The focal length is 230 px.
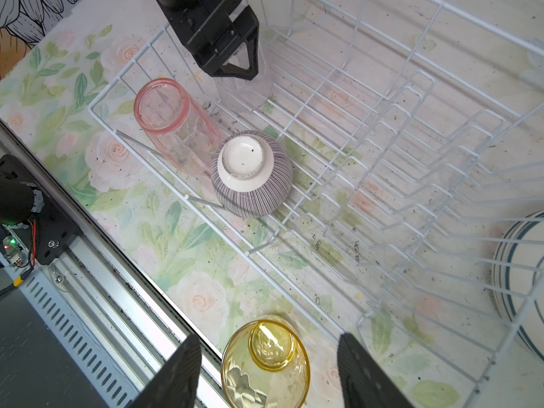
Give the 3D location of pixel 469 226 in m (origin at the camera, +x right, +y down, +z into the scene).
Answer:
(0.261, 0.029, 0.304)

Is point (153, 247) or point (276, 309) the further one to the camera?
point (153, 247)

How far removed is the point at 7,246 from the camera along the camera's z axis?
34.8cm

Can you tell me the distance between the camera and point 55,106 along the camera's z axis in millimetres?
411

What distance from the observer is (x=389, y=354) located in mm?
275

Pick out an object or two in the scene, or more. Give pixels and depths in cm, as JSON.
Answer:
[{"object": "bowl", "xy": [253, 177], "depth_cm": 26.3}, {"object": "worktop", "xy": [161, 230], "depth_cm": 33.9}, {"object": "dish rack", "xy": [412, 105], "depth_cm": 35.5}, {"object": "plates", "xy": [528, 254], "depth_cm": 25.8}]

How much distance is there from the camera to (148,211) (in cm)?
34.7

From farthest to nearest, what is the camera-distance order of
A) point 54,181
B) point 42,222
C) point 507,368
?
point 54,181 > point 42,222 > point 507,368

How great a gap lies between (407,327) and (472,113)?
0.990ft

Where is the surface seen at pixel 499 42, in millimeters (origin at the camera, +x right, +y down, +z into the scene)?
(349, -232, 369)

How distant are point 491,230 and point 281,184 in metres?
0.282

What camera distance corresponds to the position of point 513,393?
256 mm

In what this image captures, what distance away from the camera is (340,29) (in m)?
0.398

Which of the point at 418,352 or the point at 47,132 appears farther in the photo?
the point at 47,132

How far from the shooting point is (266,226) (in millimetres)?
327

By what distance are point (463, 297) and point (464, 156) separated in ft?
0.592

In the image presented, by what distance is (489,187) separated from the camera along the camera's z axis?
1.029 feet

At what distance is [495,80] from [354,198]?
0.273 meters
